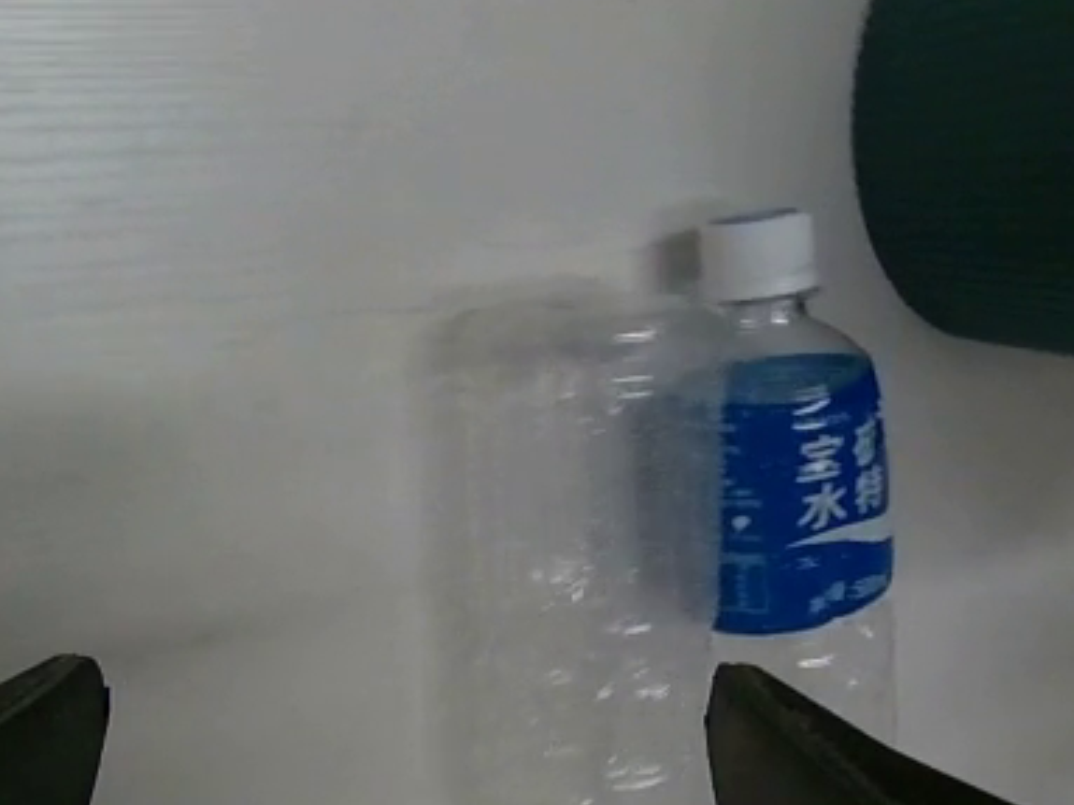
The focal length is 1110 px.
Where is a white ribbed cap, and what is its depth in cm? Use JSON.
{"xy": [755, 253], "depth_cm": 29.2}
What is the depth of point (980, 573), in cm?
44.0
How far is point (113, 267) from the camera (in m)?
0.248
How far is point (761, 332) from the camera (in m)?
0.299
